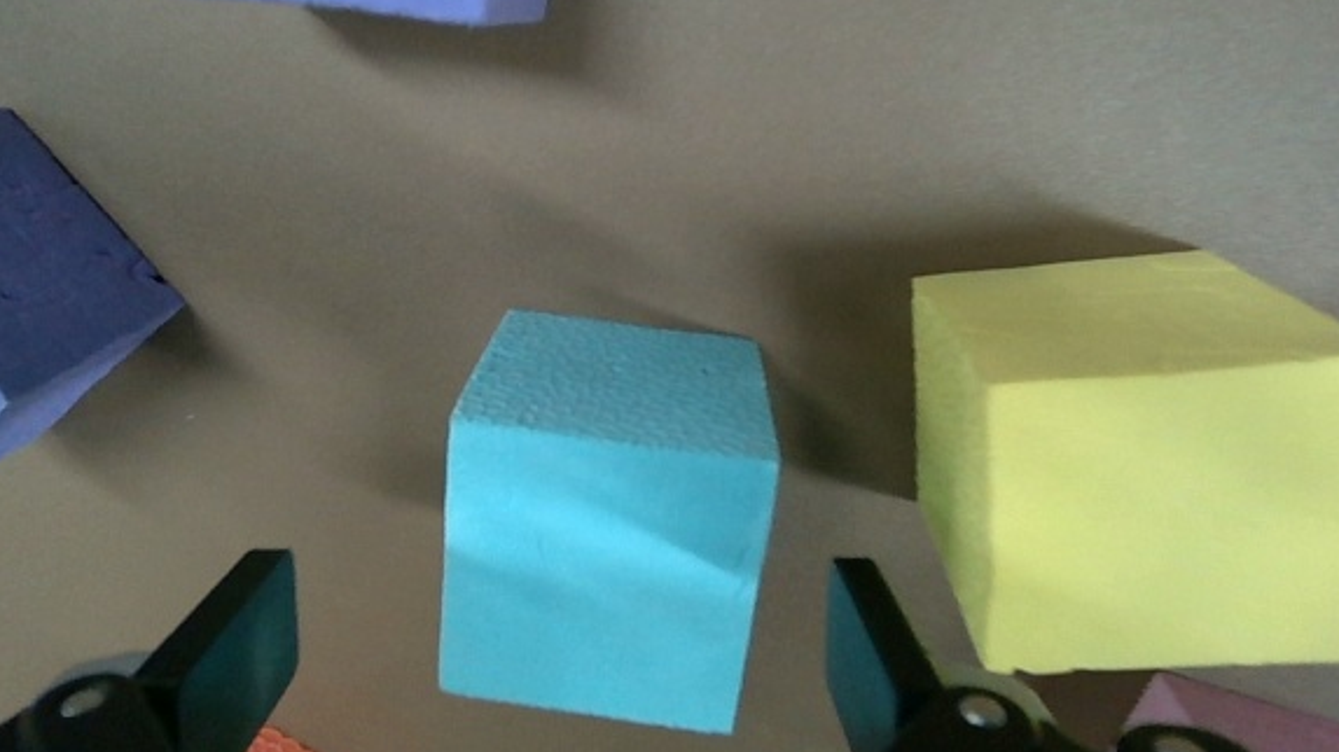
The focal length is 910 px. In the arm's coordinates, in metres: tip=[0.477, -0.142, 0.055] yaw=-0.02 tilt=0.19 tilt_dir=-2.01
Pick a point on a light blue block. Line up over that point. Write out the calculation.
Light blue block: pixel (615, 447)
Going straight down, the gripper lands at: (565, 592)
Offset right in the picture: about 0.010 m
Offset up in the picture: about 0.029 m
Picture right, in the arm's axes = (cos(yaw), sin(yaw)) = (cos(-0.02), sin(-0.02)) = (1.000, -0.020)
Picture up, in the arm's axes = (-sin(yaw), cos(yaw)) = (0.020, 1.000)
Move = offset right * picture right + offset up * picture up = 0.010 * (1.000, -0.020) + 0.029 * (0.020, 1.000) = (0.011, 0.029) m
Goal = tip + move = (0.477, -0.142) + (0.011, 0.029) = (0.488, -0.113) m
Length of the move = sqrt(0.011^2 + 0.029^2) = 0.031 m
Lined up already (within 0.02 m)? 0.031 >= 0.02, so no
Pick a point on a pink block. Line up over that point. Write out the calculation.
Pink block: pixel (1305, 750)
Going straight down, the gripper lands at: (565, 592)
Offset right in the picture: about 0.184 m
Offset up in the picture: about -0.085 m
Picture right, in the arm's axes = (cos(yaw), sin(yaw)) = (cos(-0.02), sin(-0.02)) = (1.000, -0.020)
Picture up, in the arm's axes = (-sin(yaw), cos(yaw)) = (0.020, 1.000)
Move = offset right * picture right + offset up * picture up = 0.184 * (1.000, -0.020) + (-0.085) * (0.020, 1.000) = (0.182, -0.089) m
Goal = tip + move = (0.477, -0.142) + (0.182, -0.089) = (0.659, -0.231) m
Length of the move = sqrt(0.182^2 + (-0.089)^2) = 0.203 m
Lined up already (within 0.02 m)? 0.203 >= 0.02, so no
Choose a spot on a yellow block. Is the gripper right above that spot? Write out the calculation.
Yellow block: pixel (1139, 423)
Going straight down, the gripper lands at: (565, 592)
Offset right in the picture: about 0.098 m
Offset up in the picture: about 0.035 m
Picture right, in the arm's axes = (cos(yaw), sin(yaw)) = (cos(-0.02), sin(-0.02)) = (1.000, -0.020)
Picture up, in the arm's axes = (-sin(yaw), cos(yaw)) = (0.020, 1.000)
Move = offset right * picture right + offset up * picture up = 0.098 * (1.000, -0.020) + 0.035 * (0.020, 1.000) = (0.099, 0.033) m
Goal = tip + move = (0.477, -0.142) + (0.099, 0.033) = (0.576, -0.109) m
Length of the move = sqrt(0.099^2 + 0.033^2) = 0.104 m
Lined up (within 0.02 m)? 0.104 >= 0.02, so no
